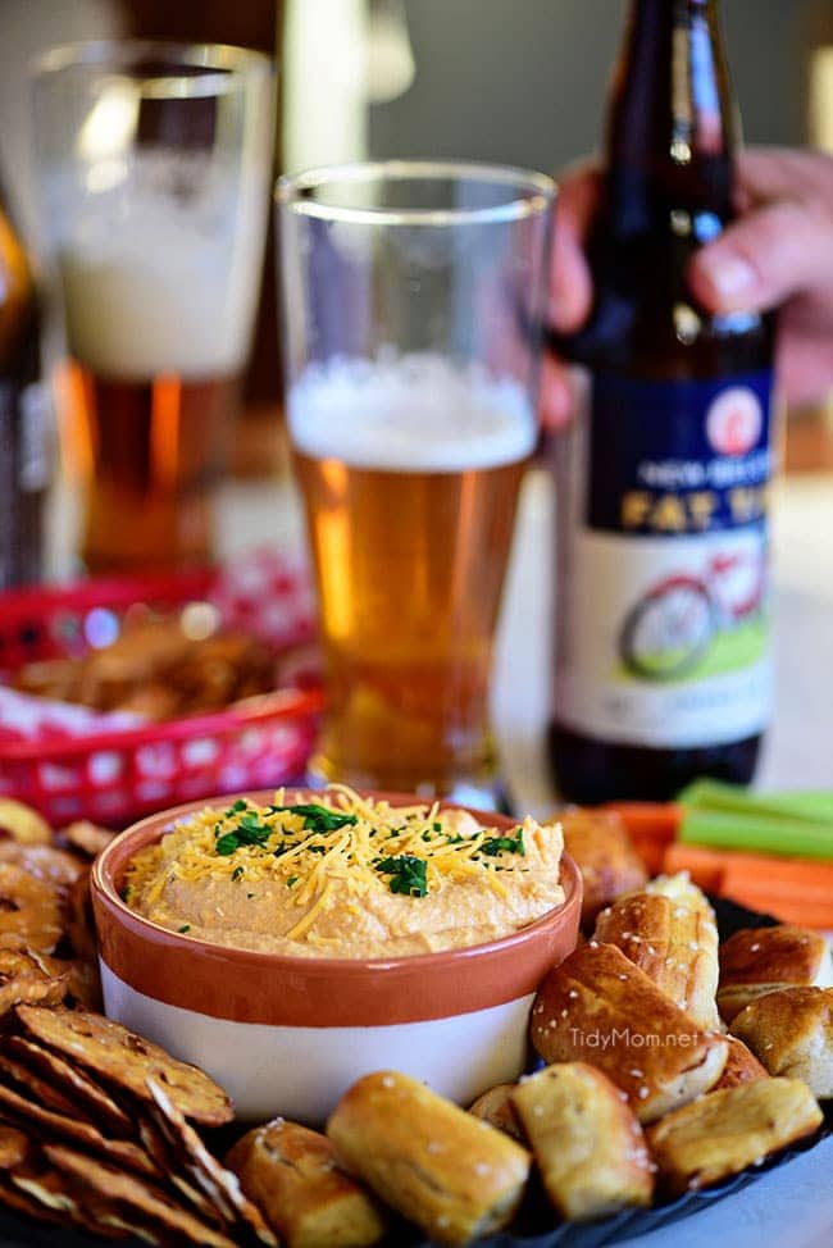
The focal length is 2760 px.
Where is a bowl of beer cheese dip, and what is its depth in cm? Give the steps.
Position in the image: (335, 939)
Opposite edges: (100, 939), (573, 939)
Span in the image = 573 - 100 = 473 px
True span ~ 10.8 cm
Depth = focal length * true span / span in the image = 2760 * 10.8 / 473 = 63.0 cm
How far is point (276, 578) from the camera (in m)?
1.041
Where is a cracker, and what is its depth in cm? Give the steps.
Position in the image: (128, 1060)
Opposite edges: (18, 1009), (231, 1111)
Span in the image = sqrt((231 - 18)**2 + (1111 - 1009)**2) = 236 px
True span ~ 5.2 cm
Depth = focal length * true span / span in the image = 2760 * 5.2 / 236 = 60.8 cm
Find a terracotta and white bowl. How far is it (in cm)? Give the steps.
Position in the image: (323, 1000)
Opposite edges: (104, 977), (527, 1019)
Span in the image = sqrt((527 - 104)**2 + (1019 - 977)**2) = 425 px
True span ~ 9.6 cm
Depth = focal length * true span / span in the image = 2760 * 9.6 / 425 = 62.3 cm
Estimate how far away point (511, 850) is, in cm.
65.6
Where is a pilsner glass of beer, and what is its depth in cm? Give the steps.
Position in the image: (410, 449)
Opposite edges: (405, 787), (420, 162)
Span in the image = sqrt((420 - 405)**2 + (787 - 162)**2) = 625 px
True span ~ 19.5 cm
Depth = focal length * true span / span in the image = 2760 * 19.5 / 625 = 86.1 cm
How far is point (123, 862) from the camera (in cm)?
67.8
